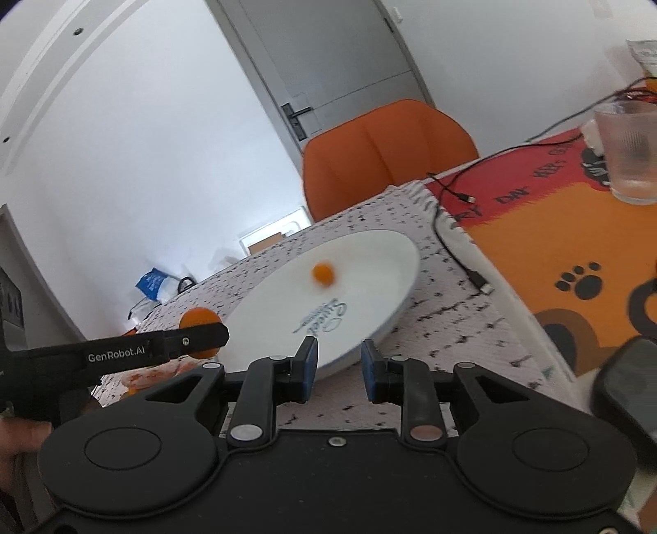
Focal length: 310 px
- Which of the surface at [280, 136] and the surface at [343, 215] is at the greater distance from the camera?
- That would be the surface at [280, 136].
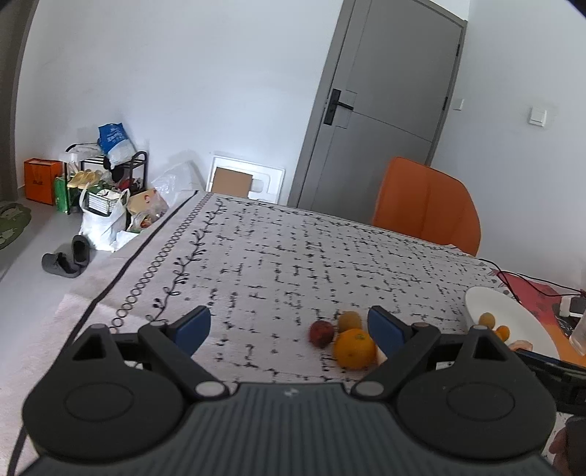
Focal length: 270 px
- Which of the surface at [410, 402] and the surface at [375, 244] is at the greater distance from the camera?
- That would be the surface at [375, 244].
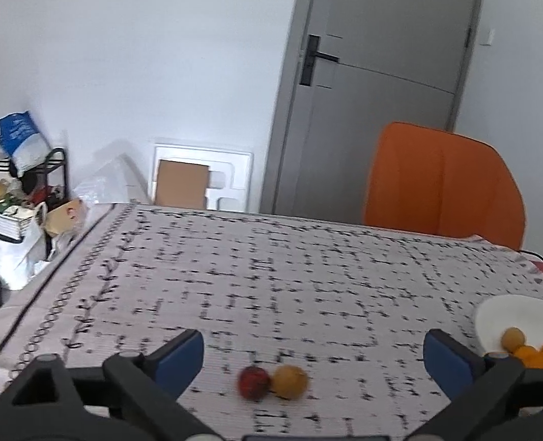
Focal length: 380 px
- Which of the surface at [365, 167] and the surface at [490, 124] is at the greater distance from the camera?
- That would be the surface at [365, 167].
